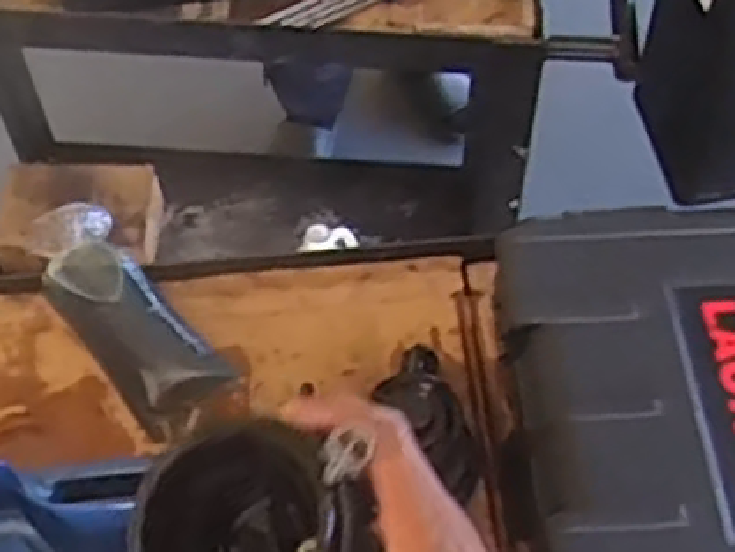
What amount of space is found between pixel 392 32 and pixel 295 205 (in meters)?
0.862

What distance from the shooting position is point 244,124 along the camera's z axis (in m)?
1.916

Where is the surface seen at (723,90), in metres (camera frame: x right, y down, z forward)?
(0.340, -0.177, 1.031)

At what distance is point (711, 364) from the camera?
2.280 ft

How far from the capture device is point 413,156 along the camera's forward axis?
1.897m

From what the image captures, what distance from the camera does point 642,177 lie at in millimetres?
1419

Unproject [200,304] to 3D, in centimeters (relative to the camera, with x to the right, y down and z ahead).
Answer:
(-13.1, 2.1, 85.8)

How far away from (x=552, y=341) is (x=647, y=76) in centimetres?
49.9

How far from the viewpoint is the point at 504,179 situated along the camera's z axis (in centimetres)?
114.2

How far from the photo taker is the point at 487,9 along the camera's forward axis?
1.045m

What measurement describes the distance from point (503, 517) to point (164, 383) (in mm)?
261

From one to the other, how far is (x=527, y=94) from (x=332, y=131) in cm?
88.0

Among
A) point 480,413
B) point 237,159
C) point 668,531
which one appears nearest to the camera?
point 668,531

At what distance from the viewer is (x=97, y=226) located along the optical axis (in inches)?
34.37

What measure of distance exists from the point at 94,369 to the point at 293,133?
1.147 meters

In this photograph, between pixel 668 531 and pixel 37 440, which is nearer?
pixel 668 531

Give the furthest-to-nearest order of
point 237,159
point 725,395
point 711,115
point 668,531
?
point 237,159 → point 711,115 → point 725,395 → point 668,531

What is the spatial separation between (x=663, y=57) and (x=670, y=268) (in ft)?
1.337

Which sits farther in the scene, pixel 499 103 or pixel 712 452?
pixel 499 103

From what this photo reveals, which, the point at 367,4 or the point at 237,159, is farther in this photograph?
the point at 237,159

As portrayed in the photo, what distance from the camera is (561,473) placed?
0.663 metres

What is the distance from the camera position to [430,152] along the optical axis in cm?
189.3

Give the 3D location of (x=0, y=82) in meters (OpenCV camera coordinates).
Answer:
(-0.602, -0.320, 1.788)
